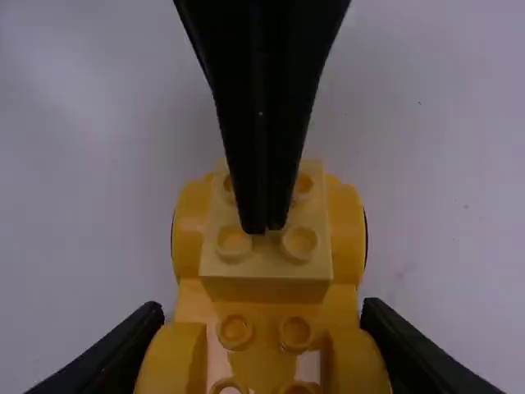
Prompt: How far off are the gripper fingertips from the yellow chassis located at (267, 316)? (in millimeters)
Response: 15 mm

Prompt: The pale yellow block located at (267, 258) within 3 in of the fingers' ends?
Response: yes

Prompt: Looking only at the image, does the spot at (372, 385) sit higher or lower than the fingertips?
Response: lower

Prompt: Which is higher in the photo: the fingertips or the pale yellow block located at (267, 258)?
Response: the pale yellow block located at (267, 258)

